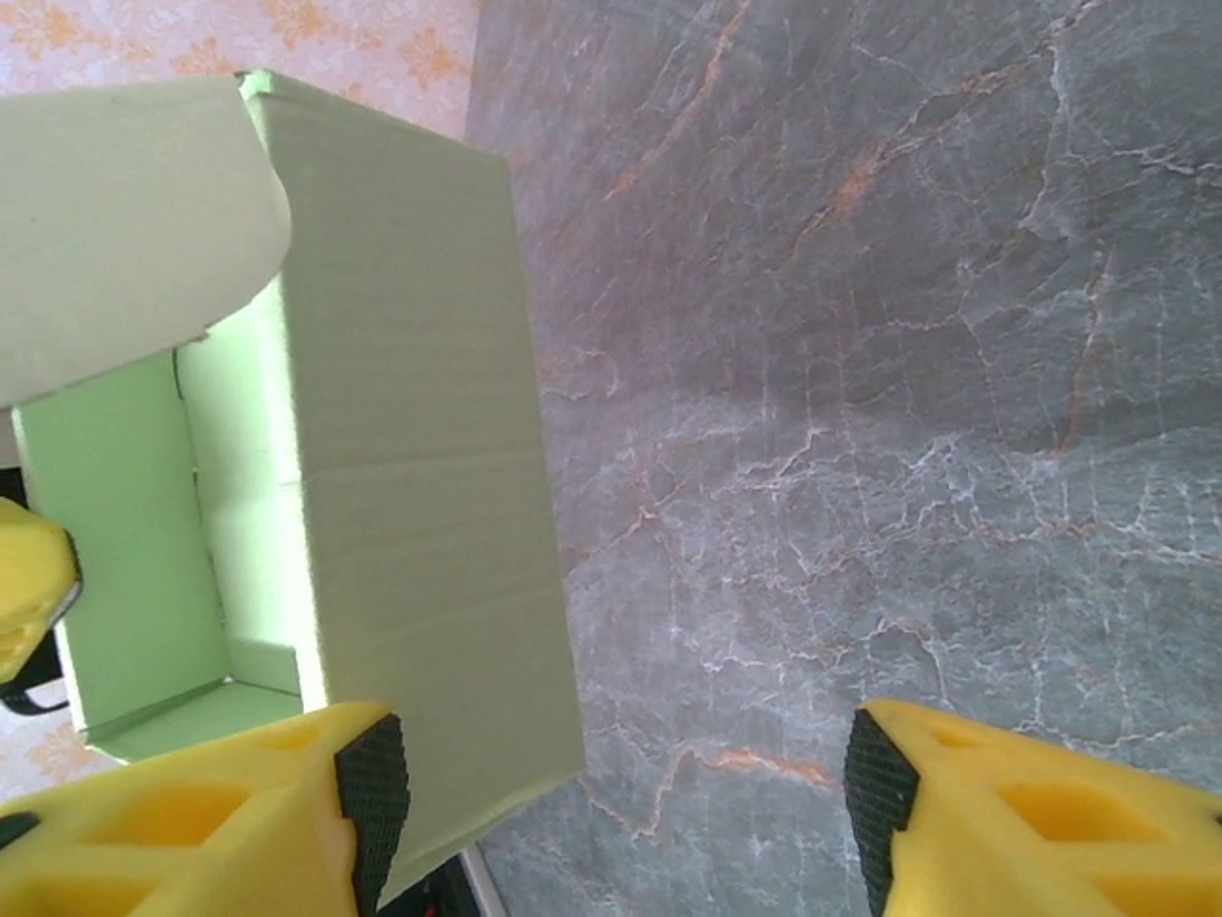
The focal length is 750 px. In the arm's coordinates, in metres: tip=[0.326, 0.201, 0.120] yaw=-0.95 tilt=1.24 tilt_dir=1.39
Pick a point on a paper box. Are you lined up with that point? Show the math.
Paper box: at (298, 495)
Spot straight below the gripper: (1126, 711)
Offset right in the picture ≈ -0.013 m
Offset up in the picture ≈ 0.029 m
Picture right, in the arm's axes = (cos(yaw), sin(yaw)) = (cos(-0.95), sin(-0.95)) = (0.582, -0.813)
Picture up, in the arm's axes = (-sin(yaw), cos(yaw)) = (0.813, 0.582)
Move = offset right · picture right + offset up · picture up = -0.013 · (0.582, -0.813) + 0.029 · (0.813, 0.582) = (0.016, 0.027) m
Goal = tip + move = (0.326, 0.201) + (0.016, 0.027) = (0.342, 0.228) m
Length of the move = √(0.016² + 0.027²) = 0.031 m
Lined up (within 0.02 m)? 0.031 ≥ 0.02, so no
